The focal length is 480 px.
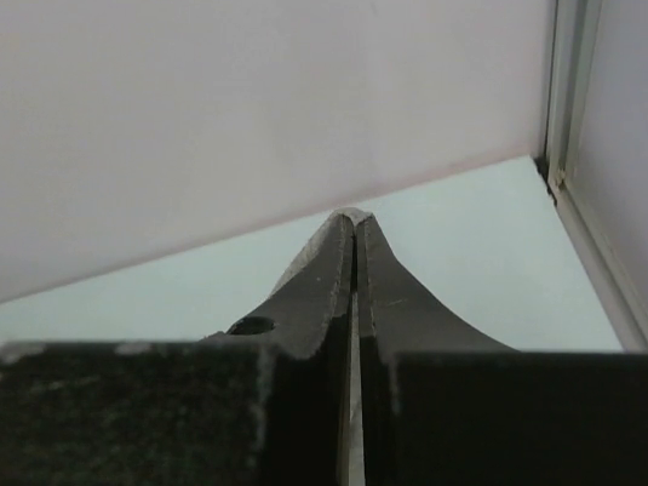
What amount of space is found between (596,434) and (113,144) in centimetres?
44.0

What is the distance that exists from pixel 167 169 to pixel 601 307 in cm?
45.0

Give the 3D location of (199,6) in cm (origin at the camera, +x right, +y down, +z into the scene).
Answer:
(-9.2, -17.5, 33.7)

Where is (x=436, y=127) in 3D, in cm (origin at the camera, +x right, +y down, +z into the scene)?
(11.0, -11.4, 44.1)

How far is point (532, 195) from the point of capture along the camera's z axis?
519mm

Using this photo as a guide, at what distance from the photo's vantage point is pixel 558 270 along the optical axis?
48.6 centimetres

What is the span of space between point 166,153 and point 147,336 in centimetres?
28.1

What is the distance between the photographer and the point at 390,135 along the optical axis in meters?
0.44

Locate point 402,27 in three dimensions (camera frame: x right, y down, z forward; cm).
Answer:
(6.4, -17.6, 36.4)

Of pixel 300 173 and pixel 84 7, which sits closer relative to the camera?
pixel 84 7

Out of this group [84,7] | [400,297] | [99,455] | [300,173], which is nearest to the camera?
[99,455]

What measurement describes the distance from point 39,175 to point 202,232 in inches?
6.13

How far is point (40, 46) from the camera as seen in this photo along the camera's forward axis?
34.4cm

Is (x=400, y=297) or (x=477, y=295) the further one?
(x=477, y=295)

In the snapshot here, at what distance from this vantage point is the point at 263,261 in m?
0.54

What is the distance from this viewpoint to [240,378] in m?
0.04

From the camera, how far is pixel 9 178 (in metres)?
0.42

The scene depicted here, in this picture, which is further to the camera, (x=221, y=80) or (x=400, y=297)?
(x=221, y=80)

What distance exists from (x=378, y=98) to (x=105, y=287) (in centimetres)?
36.9

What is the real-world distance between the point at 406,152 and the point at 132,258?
1.034 ft

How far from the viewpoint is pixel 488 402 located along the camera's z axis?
3.4 centimetres

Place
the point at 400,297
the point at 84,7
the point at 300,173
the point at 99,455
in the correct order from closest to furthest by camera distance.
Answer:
1. the point at 99,455
2. the point at 400,297
3. the point at 84,7
4. the point at 300,173

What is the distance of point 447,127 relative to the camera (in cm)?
44.3
